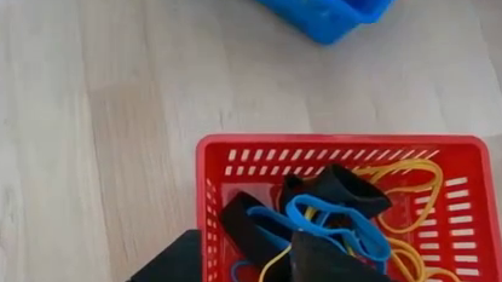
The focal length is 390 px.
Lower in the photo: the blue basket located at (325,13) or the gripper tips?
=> the gripper tips
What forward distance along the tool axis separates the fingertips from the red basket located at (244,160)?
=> 4.5 inches
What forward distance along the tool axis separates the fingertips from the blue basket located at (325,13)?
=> 6.3 inches
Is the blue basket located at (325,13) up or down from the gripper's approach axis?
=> up
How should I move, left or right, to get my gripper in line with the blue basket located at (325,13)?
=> right
